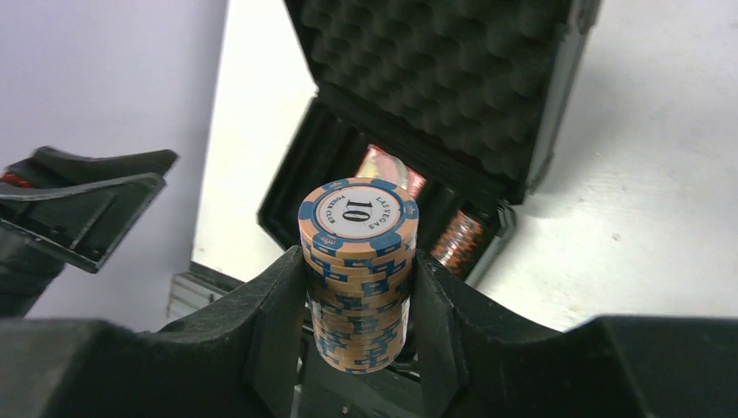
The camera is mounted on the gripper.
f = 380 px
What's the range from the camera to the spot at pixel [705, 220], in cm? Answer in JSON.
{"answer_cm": 31.9}
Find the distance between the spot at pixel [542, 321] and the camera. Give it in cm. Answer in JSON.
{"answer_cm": 38.6}
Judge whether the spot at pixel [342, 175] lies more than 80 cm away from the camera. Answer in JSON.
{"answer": false}
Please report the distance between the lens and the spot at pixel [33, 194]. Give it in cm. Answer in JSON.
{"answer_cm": 25.9}
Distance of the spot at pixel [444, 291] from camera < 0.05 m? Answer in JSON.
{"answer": false}
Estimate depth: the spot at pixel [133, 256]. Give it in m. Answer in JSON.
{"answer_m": 0.720}
